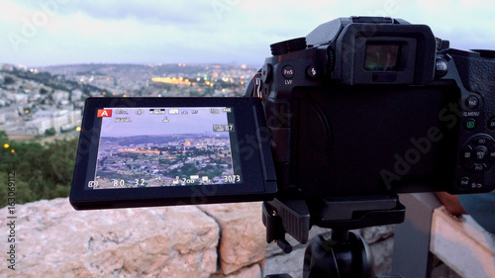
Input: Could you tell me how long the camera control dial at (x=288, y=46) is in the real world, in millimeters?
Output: 16
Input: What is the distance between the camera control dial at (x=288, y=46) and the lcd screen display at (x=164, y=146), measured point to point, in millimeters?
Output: 74
